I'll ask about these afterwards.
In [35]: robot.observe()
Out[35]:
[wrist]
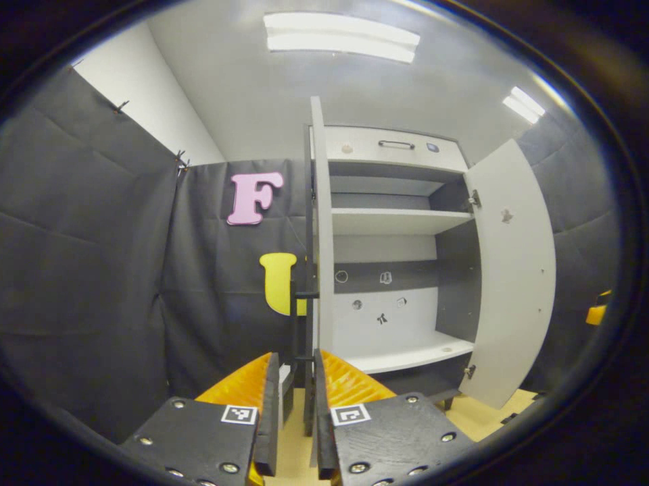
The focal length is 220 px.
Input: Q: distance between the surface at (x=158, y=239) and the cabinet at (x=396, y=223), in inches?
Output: 39.4 inches
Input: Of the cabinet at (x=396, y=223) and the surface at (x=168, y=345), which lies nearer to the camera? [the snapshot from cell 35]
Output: the cabinet at (x=396, y=223)
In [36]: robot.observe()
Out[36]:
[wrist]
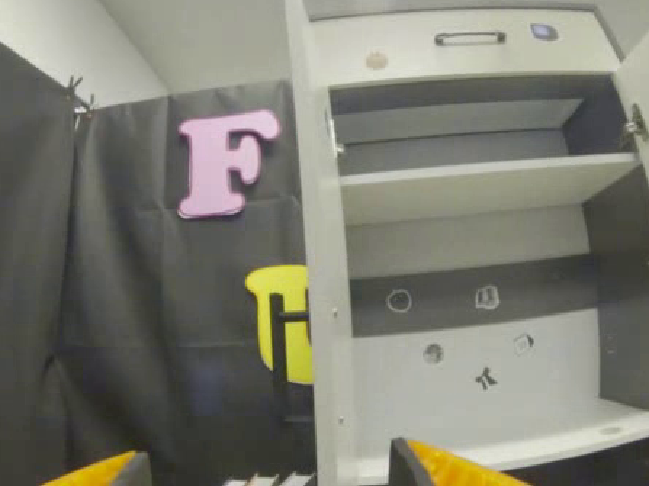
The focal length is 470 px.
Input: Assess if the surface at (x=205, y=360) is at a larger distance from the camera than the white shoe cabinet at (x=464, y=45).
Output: yes
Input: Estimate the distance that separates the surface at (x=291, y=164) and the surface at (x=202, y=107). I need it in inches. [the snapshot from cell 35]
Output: 60.9 inches
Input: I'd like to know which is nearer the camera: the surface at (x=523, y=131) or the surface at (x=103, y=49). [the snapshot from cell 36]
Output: the surface at (x=523, y=131)
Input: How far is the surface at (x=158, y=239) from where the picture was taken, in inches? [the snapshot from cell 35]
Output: 31.3 inches
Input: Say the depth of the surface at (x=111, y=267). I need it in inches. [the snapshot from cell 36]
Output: 42.0 inches
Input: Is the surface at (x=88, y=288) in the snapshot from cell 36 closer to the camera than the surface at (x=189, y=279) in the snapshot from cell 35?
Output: no
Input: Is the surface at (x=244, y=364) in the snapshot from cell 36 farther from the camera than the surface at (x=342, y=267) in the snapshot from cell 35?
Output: yes
